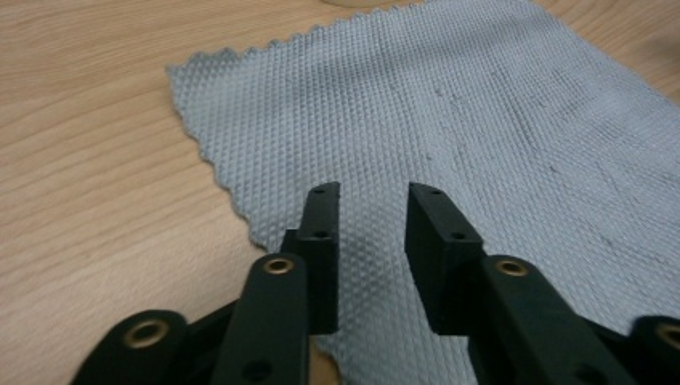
**Question:** Which is farther out, the cloth at column 449, row 127 or point column 68, row 156?
**Answer:** the cloth at column 449, row 127

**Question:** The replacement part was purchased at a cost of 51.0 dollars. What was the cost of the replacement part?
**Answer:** The replacement part cost 51.0 dollars.

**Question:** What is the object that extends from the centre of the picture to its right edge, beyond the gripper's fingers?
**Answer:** It is a greyish-blue textured cloth with a scalloped edge.

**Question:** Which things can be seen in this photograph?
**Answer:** The photograph shows a greyish-blue textured cloth, a light wood-grain surface, a black gripper and a small part of a rounded object at the top edge.

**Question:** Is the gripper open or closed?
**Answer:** The gripper is open, with a clear gap between its two fingers.

**Question:** distance from camera to point column 188, row 161?
**Answer:** ~13.3 centimeters

**Question:** Calculate the distance from point column 68, row 156 to the cloth at column 449, row 127.
**Answer:** ~15.4 centimeters

